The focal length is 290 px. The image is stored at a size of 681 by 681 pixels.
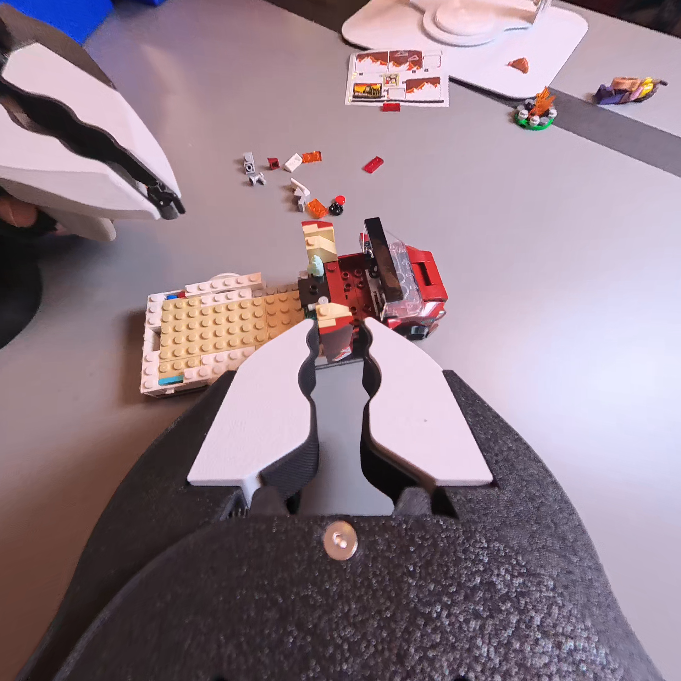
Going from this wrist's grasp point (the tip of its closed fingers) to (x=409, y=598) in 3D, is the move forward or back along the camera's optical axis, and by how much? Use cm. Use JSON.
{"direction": "back", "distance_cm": 10.1}

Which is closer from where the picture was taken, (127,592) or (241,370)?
(127,592)

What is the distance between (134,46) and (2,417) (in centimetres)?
40.8

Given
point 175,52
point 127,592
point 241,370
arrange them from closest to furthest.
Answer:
point 127,592 < point 241,370 < point 175,52

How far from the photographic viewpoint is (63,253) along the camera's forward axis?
0.222 meters

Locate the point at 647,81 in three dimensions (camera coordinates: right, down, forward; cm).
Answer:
(25.9, -21.8, 24.1)

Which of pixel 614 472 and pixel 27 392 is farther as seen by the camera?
pixel 27 392

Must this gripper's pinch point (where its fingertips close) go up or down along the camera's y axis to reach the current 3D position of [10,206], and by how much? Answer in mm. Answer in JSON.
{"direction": "up", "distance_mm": 52}

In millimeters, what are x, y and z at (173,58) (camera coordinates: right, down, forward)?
(-182, -309, 312)

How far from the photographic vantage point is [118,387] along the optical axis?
0.182m

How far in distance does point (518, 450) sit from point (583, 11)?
51.1cm

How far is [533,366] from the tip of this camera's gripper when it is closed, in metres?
0.127

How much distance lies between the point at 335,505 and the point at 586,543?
123 mm

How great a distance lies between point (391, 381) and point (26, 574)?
21.5 centimetres

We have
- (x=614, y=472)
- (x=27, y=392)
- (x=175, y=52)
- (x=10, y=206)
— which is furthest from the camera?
(x=175, y=52)

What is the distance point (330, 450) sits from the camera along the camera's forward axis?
164 millimetres

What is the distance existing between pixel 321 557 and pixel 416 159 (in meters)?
0.284

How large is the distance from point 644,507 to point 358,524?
190 mm

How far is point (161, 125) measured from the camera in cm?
27.3

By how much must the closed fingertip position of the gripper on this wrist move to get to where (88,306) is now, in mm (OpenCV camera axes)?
(-180, -16, 60)

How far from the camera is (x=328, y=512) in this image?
0.153 metres

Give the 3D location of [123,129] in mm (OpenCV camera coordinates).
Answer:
(-95, -92, 125)

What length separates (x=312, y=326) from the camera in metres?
0.119

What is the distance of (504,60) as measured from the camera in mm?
283

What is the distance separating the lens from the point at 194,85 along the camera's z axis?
29.3 cm

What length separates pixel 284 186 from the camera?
239mm
